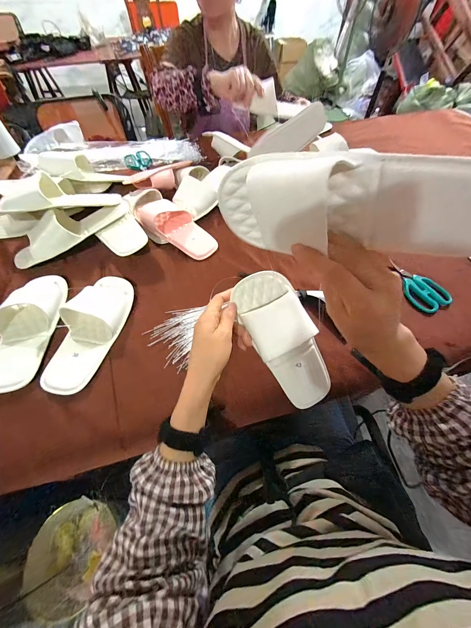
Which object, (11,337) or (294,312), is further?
(11,337)

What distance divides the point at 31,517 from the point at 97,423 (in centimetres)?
58.7

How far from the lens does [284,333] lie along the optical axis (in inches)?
12.82

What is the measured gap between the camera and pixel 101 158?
0.772 metres

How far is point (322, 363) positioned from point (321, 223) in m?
0.259

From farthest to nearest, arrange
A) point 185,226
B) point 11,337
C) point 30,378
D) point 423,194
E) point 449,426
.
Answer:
point 185,226, point 11,337, point 30,378, point 449,426, point 423,194

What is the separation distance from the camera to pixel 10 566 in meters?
0.594

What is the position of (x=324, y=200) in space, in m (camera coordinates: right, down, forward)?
(0.064, -0.083, 0.172)

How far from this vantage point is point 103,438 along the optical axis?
1.186ft

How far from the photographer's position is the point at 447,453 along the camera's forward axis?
0.265 m

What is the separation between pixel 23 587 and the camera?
61.7 cm

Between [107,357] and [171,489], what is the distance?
0.823ft

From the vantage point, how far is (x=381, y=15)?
1.710m

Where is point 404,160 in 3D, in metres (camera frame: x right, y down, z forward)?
(0.118, -0.107, 0.165)

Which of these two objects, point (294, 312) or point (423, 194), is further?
point (294, 312)

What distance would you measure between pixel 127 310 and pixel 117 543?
33.3 cm

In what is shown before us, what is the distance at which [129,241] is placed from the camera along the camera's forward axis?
0.510 metres

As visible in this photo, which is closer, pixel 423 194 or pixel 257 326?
pixel 423 194

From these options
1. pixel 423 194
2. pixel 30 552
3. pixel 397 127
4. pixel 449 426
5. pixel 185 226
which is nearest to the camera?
pixel 423 194

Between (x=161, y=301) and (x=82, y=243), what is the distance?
9.24 inches

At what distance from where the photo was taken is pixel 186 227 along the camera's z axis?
1.877 ft

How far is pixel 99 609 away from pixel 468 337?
25.21 inches

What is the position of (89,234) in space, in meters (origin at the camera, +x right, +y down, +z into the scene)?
(-0.325, -0.177, 0.524)
